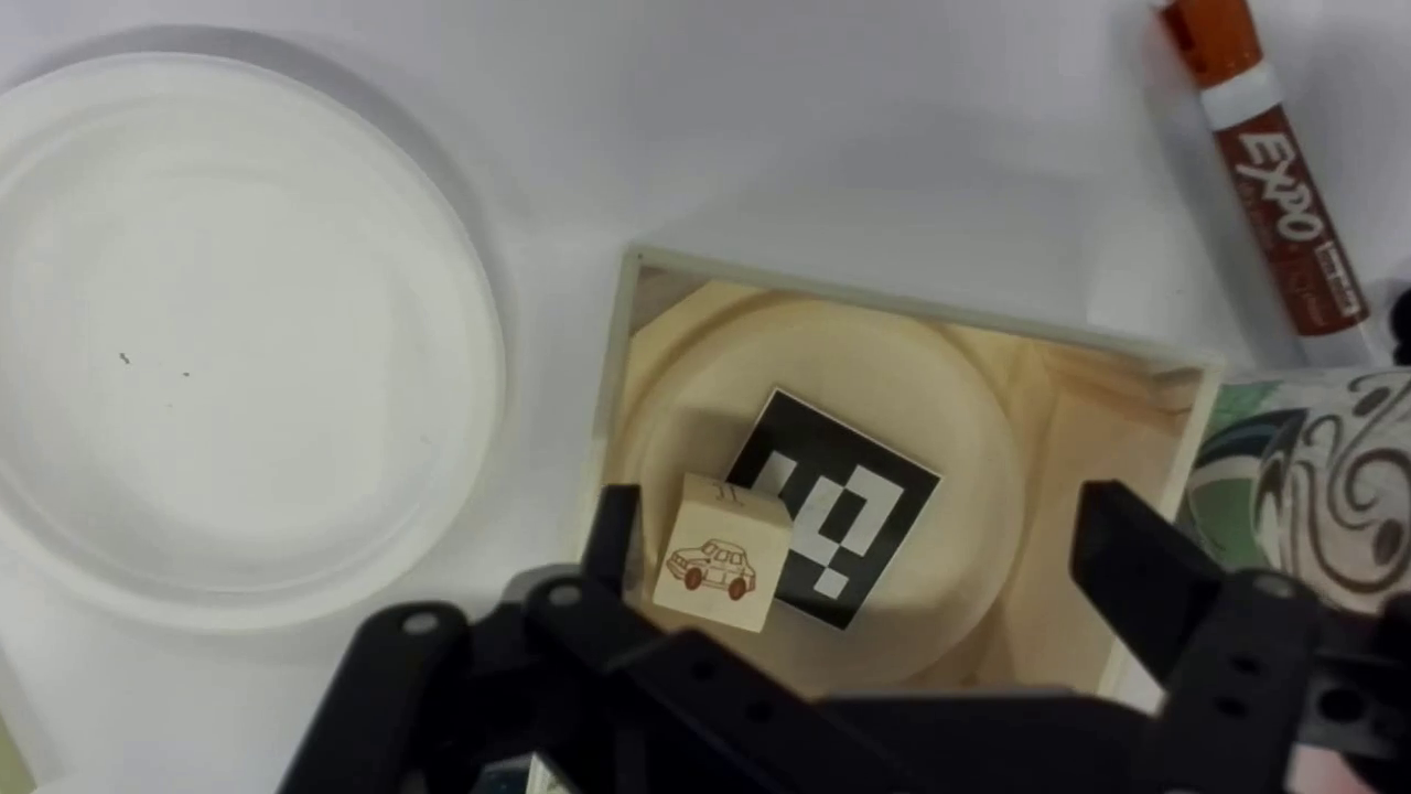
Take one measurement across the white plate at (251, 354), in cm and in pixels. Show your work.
Real span ≈ 14.9 cm
Edges: (252, 66), (252, 629)
Span in pixels = 629 - 66 = 563 px
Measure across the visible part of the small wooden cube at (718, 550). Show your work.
Real span ≈ 2.9 cm
Edges: (669, 537), (782, 568)
Span in pixels = √((782 - 669)² + (568 - 537)²) = 117 px
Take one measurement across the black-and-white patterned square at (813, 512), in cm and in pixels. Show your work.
Real span ≈ 5.3 cm
Edges: (732, 468), (893, 556)
Span in pixels = √((893 - 732)² + (556 - 468)²) = 183 px
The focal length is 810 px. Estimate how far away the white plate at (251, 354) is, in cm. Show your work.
Depth = focal length × real span / span in pixels = 810 × 14.9 / 563 = 21.4 cm
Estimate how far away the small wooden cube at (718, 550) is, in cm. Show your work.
Depth = focal length × real span / span in pixels = 810 × 2.9 / 117 = 20.1 cm
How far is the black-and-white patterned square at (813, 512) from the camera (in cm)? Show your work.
Depth = focal length × real span / span in pixels = 810 × 5.3 / 183 = 23.5 cm
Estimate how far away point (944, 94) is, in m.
0.211
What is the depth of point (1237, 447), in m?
0.199
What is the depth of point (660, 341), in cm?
21.9
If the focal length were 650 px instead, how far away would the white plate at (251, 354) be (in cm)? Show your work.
Depth = focal length × real span / span in pixels = 650 × 14.9 / 563 = 17.2 cm
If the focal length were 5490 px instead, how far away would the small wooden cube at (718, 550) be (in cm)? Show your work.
Depth = focal length × real span / span in pixels = 5490 × 2.9 / 117 = 136.1 cm
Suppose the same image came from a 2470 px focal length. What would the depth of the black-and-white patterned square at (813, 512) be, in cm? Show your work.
Depth = focal length × real span / span in pixels = 2470 × 5.3 / 183 = 71.5 cm
